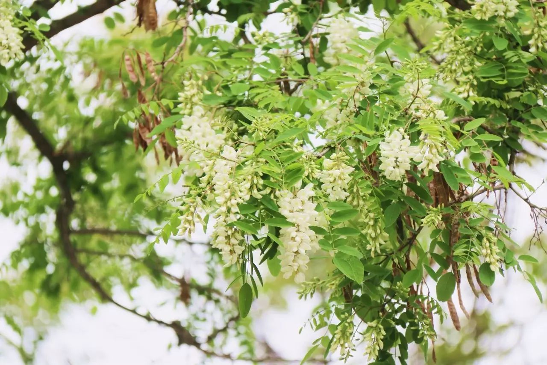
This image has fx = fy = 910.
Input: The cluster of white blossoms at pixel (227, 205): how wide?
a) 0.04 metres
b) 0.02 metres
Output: a
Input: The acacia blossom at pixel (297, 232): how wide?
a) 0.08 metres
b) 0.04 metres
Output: b
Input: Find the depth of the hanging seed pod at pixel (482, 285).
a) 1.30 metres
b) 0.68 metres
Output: a
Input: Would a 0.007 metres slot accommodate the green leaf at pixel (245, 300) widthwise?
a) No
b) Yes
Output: a
